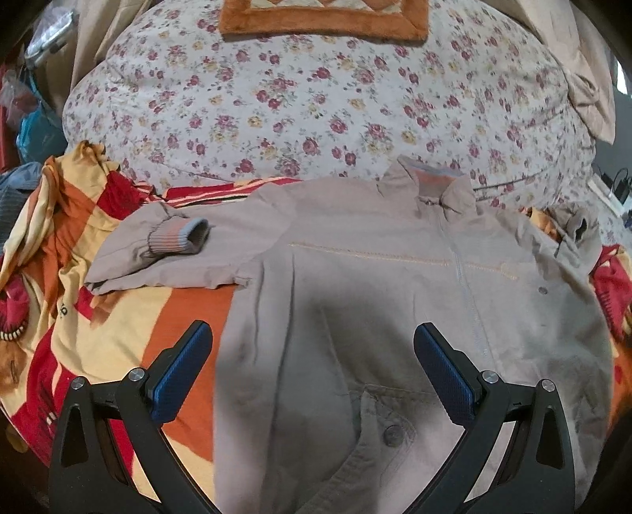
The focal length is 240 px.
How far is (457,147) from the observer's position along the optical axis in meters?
0.353

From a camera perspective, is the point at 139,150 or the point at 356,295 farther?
the point at 139,150

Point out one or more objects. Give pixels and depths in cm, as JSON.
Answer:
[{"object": "beige zip-up jacket", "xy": [355, 276], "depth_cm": 23.1}, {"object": "floral bedsheet", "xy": [316, 99], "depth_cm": 34.8}, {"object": "ribbed cuff", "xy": [177, 237], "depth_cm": 22.5}]

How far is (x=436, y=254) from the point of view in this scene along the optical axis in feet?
0.865

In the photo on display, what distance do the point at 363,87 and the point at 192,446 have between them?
0.519 m

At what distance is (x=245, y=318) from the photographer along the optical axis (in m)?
0.186

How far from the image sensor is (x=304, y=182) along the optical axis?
362 millimetres

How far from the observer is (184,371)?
0.077 m

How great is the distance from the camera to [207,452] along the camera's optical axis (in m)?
0.123

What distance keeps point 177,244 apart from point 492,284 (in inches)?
13.86

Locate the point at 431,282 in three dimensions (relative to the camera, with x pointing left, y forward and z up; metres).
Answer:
(-0.122, 0.231, -0.024)

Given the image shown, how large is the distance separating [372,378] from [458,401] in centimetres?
10.4

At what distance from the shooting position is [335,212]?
1.044ft

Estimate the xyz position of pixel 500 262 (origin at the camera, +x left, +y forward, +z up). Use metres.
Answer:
(-0.250, 0.256, -0.004)

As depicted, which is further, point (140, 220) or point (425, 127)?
point (425, 127)

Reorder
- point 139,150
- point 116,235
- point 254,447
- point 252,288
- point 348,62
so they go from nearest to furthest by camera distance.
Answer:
point 254,447 → point 252,288 → point 116,235 → point 348,62 → point 139,150

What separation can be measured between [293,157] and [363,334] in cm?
30.3

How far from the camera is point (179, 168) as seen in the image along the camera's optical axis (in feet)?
1.243
